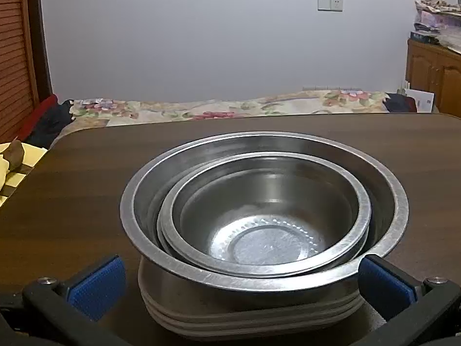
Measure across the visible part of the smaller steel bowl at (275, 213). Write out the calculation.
Real span ≈ 12.8 cm
Edge pixels: (159, 214), (371, 214)
Span in the image = 371 - 159 = 212 px
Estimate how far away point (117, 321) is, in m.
0.212
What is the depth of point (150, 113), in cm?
141.1
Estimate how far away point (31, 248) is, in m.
0.276
